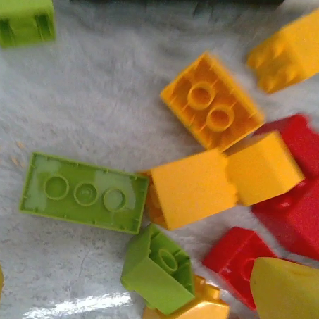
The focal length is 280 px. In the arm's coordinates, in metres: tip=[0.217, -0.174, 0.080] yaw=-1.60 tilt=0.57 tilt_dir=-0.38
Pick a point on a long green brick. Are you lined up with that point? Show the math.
Long green brick: at (85, 192)
Spot straight below the gripper: (101, 240)
Offset right in the picture ≈ -0.010 m
Offset up in the picture ≈ 0.028 m
Picture right, in the arm's axes = (cos(yaw), sin(yaw)) = (cos(-1.60), sin(-1.60)) = (-0.029, -1.000)
Picture up, in the arm's axes = (-sin(yaw), cos(yaw)) = (1.000, -0.029)
Move = offset right × picture right + offset up × picture up = -0.010 × (-0.029, -1.000) + 0.028 × (1.000, -0.029) = (0.028, 0.009) m
Goal = tip + move = (0.217, -0.174) + (0.028, 0.009) = (0.245, -0.165) m
Length of the move = √(0.028² + 0.009²) = 0.029 m
Lined up (within 0.02 m)? 0.029 ≥ 0.02, so no
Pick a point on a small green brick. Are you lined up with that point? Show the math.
Small green brick: at (160, 269)
Spot straight below the gripper: (101, 240)
Offset right in the picture ≈ 0.023 m
Offset up in the picture ≈ -0.008 m
Picture right, in the arm's axes = (cos(yaw), sin(yaw)) = (cos(-1.60), sin(-1.60)) = (-0.029, -1.000)
Picture up, in the arm's axes = (-sin(yaw), cos(yaw)) = (1.000, -0.029)
Move = offset right × picture right + offset up × picture up = 0.023 × (-0.029, -1.000) + (-0.008) × (1.000, -0.029) = (-0.009, -0.023) m
Goal = tip + move = (0.217, -0.174) + (-0.009, -0.023) = (0.208, -0.197) m
Length of the move = √((-0.009)² + (-0.023)²) = 0.025 m
Lined up (within 0.02 m)? 0.025 ≥ 0.02, so no
